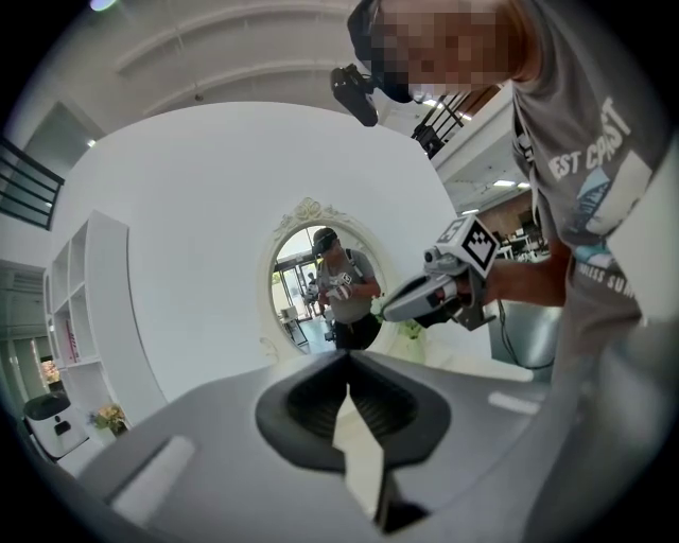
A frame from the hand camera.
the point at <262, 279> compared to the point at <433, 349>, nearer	The point at <262, 279>.
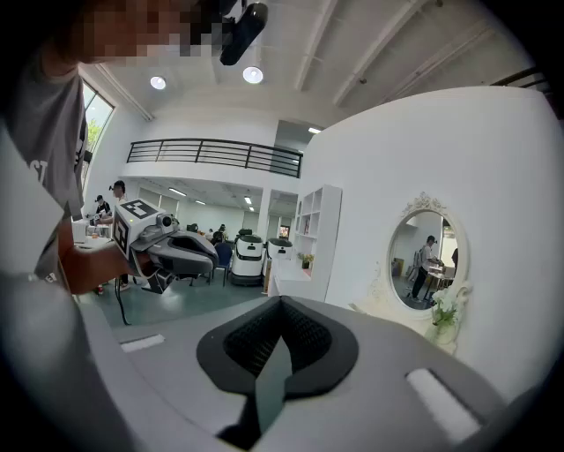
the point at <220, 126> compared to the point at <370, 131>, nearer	The point at <370, 131>.
